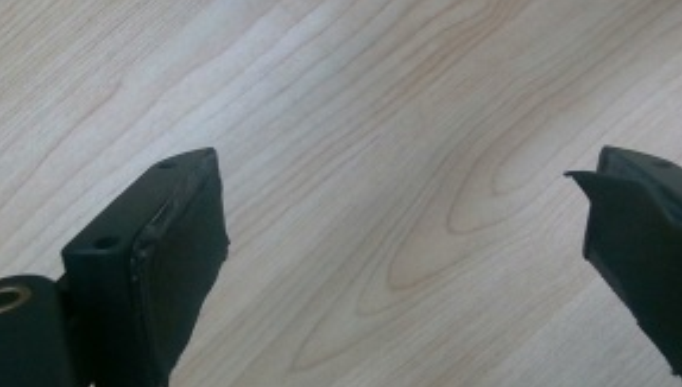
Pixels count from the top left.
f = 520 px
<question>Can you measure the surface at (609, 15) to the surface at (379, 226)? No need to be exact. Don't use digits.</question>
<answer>Five inches</answer>
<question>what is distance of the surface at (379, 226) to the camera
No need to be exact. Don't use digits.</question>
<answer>Eight inches</answer>
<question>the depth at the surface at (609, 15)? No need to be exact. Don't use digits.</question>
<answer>Eight inches</answer>
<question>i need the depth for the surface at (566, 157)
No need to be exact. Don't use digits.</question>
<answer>Seven inches</answer>
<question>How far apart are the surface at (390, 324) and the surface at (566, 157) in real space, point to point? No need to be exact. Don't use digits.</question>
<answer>Four inches</answer>
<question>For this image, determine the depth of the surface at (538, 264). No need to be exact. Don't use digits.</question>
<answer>Seven inches</answer>
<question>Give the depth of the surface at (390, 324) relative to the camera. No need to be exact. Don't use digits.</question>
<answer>Seven inches</answer>
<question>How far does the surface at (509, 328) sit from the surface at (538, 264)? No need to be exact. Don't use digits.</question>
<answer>One inch</answer>
